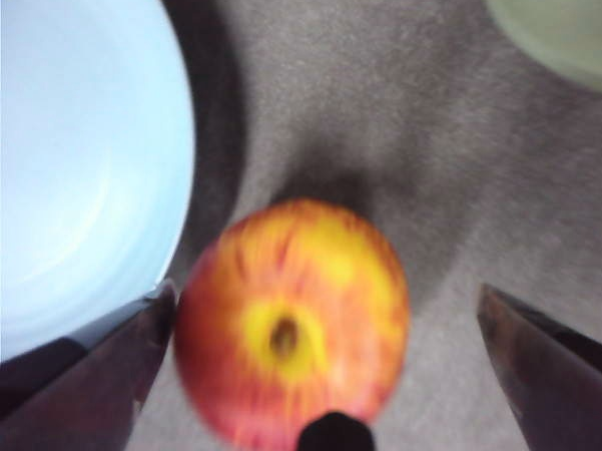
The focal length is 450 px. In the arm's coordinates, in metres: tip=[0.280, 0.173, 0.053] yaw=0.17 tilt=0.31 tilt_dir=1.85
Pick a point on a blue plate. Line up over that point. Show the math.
Blue plate: at (80, 149)
Spot straight below the gripper: (328, 296)
Error right in the picture ≈ -0.097 m
Error up in the picture ≈ 0.044 m
Picture right, in the arm's axes = (cos(yaw), sin(yaw)) = (cos(0.17), sin(0.17)) = (0.986, 0.169)
Picture up, in the arm's axes = (-sin(yaw), cos(yaw)) = (-0.169, 0.986)
Move = error right × picture right + error up × picture up = -0.097 × (0.986, 0.169) + 0.044 × (-0.169, 0.986) = (-0.103, 0.027) m
New position = tip + move = (0.280, 0.173) + (-0.103, 0.027) = (0.177, 0.200) m
Distance to move = √((-0.103)² + 0.027²) = 0.106 m
Lined up before the move (within 0.02 m)? 0.106 ≥ 0.02, so no
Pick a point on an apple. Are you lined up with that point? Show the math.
Apple: at (290, 321)
Spot straight below the gripper: (328, 296)
Error right in the picture ≈ -0.008 m
Error up in the picture ≈ -0.002 m
Picture right, in the arm's axes = (cos(yaw), sin(yaw)) = (cos(0.17), sin(0.17)) = (0.986, 0.169)
Picture up, in the arm's axes = (-sin(yaw), cos(yaw)) = (-0.169, 0.986)
Move = error right × picture right + error up × picture up = -0.008 × (0.986, 0.169) + (-0.002) × (-0.169, 0.986) = (-0.008, -0.003) m
New position = tip + move = (0.280, 0.173) + (-0.008, -0.003) = (0.272, 0.170) m
Distance to move = √((-0.008)² + (-0.003)²) = 0.009 m
Lined up (within 0.02 m)? 0.009 < 0.02, so yes
